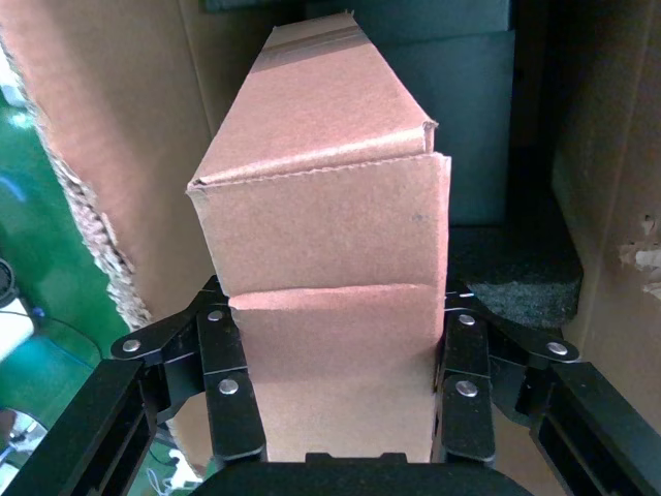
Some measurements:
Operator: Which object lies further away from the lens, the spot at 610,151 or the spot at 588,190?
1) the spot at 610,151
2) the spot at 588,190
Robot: 2
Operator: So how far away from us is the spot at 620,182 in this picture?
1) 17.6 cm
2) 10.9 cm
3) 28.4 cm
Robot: 3
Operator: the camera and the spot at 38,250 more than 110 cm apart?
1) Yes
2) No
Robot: 1
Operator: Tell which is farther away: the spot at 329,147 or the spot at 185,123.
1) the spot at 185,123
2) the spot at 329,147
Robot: 1
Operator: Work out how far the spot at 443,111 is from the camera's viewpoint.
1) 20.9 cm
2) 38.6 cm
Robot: 2
